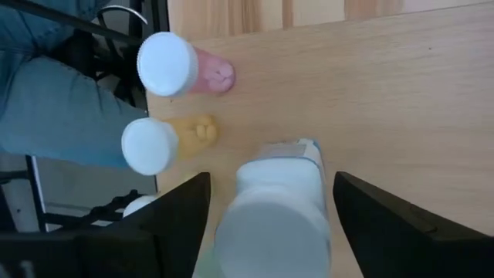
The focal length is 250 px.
Input: To reach the yellow bottle at (160, 142) from the image centre, should the gripper move away from or towards the image's right edge?
Output: away from
Input: A horizontal scan of the image sees the white bottle at (272, 240) before the yellow bottle at (160, 142). At which edge, left or right, does the scan finish?
Output: left
Input: Wiping the photo from its right edge toward its left edge, which gets reached sooner, the pink bottle at (181, 69) or the white bottle at (272, 240)?
Output: the white bottle
